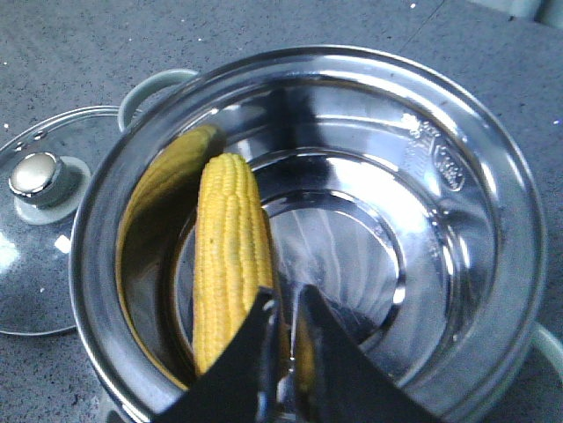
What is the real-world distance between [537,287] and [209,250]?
0.16 meters

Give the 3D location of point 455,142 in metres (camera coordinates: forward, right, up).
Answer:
(0.243, 0.096, 0.034)

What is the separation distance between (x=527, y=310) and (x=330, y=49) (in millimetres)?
190

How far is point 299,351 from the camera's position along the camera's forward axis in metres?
0.09

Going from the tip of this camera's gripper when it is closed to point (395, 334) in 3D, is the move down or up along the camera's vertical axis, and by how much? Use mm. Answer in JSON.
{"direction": "down", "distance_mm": 55}

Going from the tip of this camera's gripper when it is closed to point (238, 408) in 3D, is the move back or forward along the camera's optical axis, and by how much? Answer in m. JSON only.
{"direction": "back", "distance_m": 0.051}

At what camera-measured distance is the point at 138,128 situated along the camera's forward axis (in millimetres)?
268

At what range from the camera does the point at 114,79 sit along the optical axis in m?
0.49

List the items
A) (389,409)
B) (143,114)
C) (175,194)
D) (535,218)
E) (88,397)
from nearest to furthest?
(389,409), (535,218), (143,114), (175,194), (88,397)

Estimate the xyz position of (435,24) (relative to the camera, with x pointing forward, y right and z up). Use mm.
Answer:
(487, 168, 199)

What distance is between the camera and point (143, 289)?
0.845 ft

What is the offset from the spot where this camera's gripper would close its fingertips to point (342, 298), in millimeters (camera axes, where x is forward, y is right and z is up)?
(187, 40, -36)

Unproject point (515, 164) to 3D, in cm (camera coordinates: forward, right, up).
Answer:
(22.3, 11.8, 1.9)

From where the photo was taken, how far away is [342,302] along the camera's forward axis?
303 mm

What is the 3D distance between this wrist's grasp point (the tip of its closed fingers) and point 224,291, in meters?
0.11

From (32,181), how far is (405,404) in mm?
381

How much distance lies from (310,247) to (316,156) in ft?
0.23

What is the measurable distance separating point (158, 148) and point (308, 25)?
0.31 metres

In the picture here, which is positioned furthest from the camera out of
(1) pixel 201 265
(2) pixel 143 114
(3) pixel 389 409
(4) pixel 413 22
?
(4) pixel 413 22

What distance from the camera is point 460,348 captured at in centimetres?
18.5

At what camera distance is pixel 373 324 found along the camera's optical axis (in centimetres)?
29.2

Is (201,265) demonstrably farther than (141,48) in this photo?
No

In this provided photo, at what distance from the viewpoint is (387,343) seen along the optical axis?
0.930 ft

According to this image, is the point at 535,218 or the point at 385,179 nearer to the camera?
the point at 535,218

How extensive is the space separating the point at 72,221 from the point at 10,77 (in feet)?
0.79

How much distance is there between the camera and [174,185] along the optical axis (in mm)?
288

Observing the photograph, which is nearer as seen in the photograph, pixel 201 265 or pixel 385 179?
pixel 201 265
